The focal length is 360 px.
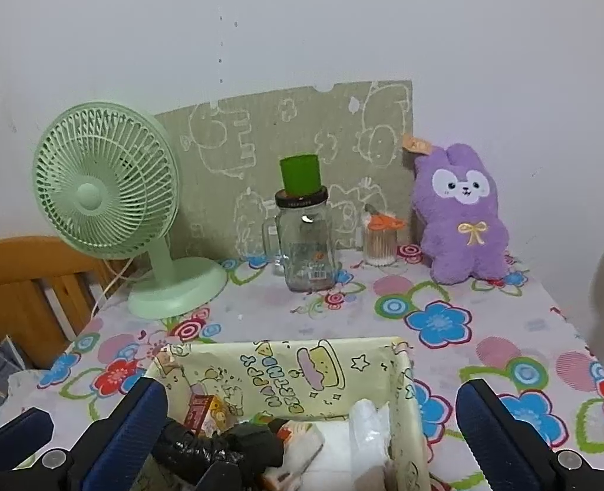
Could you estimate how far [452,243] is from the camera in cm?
47.1

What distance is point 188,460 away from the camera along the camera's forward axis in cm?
18.1

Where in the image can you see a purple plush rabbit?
(467, 218)

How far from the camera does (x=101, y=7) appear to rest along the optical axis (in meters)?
0.48

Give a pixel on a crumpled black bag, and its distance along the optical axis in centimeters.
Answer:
(196, 451), 18.2 centimeters

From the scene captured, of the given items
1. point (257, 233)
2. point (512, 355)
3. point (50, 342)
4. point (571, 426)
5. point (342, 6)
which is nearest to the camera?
point (571, 426)

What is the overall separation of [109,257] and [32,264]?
1.368 ft

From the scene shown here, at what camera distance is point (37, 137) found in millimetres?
581

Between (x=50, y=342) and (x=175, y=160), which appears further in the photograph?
(x=50, y=342)

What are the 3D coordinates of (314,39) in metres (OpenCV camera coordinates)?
(0.017, -0.325, 0.504)

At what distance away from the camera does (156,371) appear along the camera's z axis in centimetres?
25.3

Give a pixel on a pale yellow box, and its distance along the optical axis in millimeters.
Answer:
(408, 472), 161 millimeters

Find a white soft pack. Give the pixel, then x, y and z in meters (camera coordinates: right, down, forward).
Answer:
(343, 472), at (0.029, 0.156, 0.215)

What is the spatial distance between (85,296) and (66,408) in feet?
1.39

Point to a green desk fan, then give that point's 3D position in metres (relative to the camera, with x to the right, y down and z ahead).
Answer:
[108,189], at (-0.227, -0.070, 0.381)

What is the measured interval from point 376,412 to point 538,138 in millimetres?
561

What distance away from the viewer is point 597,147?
0.51m

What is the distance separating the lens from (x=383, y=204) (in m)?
0.61

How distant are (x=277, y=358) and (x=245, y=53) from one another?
47.4cm

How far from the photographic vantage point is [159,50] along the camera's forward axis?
0.52 meters

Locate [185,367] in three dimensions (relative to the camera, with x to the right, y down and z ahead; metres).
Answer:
(-0.097, 0.100, 0.279)

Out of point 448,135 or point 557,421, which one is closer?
point 557,421
